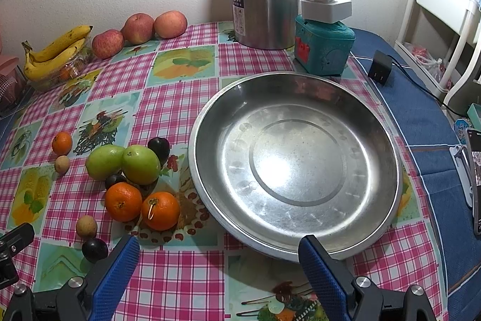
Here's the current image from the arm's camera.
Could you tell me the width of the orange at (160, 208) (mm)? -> I'd put it at 35 mm.
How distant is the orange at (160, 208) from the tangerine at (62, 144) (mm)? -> roughly 209 mm
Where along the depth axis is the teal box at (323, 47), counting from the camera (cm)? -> I'd estimate 24.2 cm.
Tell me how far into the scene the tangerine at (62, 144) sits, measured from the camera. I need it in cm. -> Looks like 26.0 cm.
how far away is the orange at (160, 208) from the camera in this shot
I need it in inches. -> It's roughly 7.4 in from the lens.
